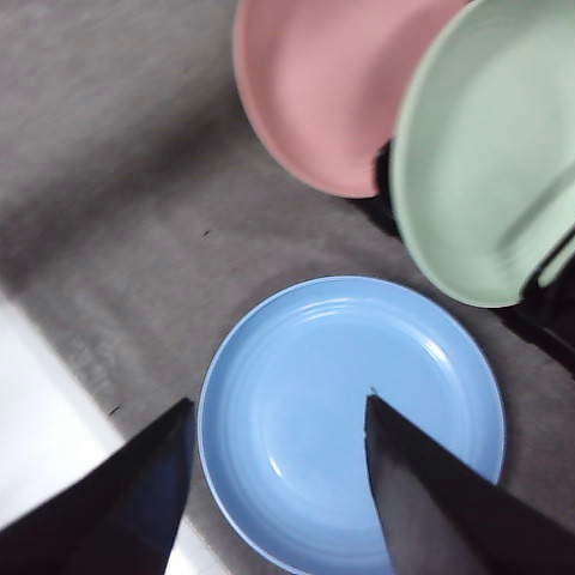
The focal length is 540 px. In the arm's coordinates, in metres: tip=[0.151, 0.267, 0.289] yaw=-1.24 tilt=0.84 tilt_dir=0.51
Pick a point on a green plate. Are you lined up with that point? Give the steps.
Green plate: at (513, 131)
Spot straight below the gripper: (352, 505)
Offset right in the image ~ 0.125 m
Offset up in the image ~ 0.230 m
Image right, in the arm's axes = (cos(yaw), sin(yaw)) = (cos(-1.24), sin(-1.24)) = (0.325, -0.946)
Image up, in the arm's axes = (-sin(yaw), cos(yaw)) = (0.946, 0.325)
Move = offset right * image right + offset up * image up = 0.125 * (0.325, -0.946) + 0.230 * (0.946, 0.325) = (0.258, -0.043) m
Target = tip + move = (0.151, 0.267) + (0.258, -0.043) = (0.409, 0.224) m
Distance to move = sqrt(0.258**2 + (-0.043)**2) = 0.262 m
Lined up (within 0.02 m)? 0.262 >= 0.02, so no
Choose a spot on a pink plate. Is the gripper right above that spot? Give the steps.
Pink plate: at (324, 66)
Spot straight below the gripper: (352, 505)
Offset right in the image ~ 0.001 m
Offset up in the image ~ 0.301 m
Image right, in the arm's axes = (cos(yaw), sin(yaw)) = (cos(-1.24), sin(-1.24)) = (0.325, -0.946)
Image up, in the arm's axes = (-sin(yaw), cos(yaw)) = (0.946, 0.325)
Move = offset right * image right + offset up * image up = 0.001 * (0.325, -0.946) + 0.301 * (0.946, 0.325) = (0.285, 0.097) m
Target = tip + move = (0.151, 0.267) + (0.285, 0.097) = (0.436, 0.364) m
Distance to move = sqrt(0.285**2 + 0.097**2) = 0.301 m
Lined up (within 0.02 m)? 0.301 >= 0.02, so no
